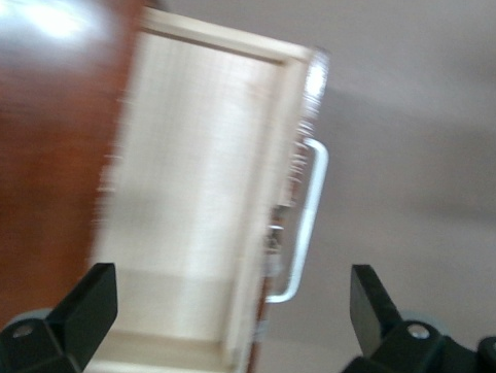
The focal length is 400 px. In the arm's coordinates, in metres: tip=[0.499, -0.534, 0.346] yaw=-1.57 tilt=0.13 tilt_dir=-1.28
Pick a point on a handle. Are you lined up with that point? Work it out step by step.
Handle: at (320, 164)
Where the gripper would land: (219, 183)
Gap right in the image ≈ 0.138 m
Gap up in the image ≈ 0.003 m
Image right, in the arm's axes = (cos(yaw), sin(yaw)) = (cos(-1.57), sin(-1.57)) = (0.001, -1.000)
Image up, in the arm's axes = (-sin(yaw), cos(yaw)) = (1.000, 0.001)
Move = gap right × image right + gap up × image up = 0.138 × (0.001, -1.000) + 0.003 × (1.000, 0.001) = (0.003, -0.138) m
Target = tip + move = (0.499, -0.534) + (0.003, -0.138) = (0.502, -0.672) m
Distance to move = √(0.003² + (-0.138)²) = 0.138 m
Lined up (within 0.02 m)? 0.138 ≥ 0.02, so no
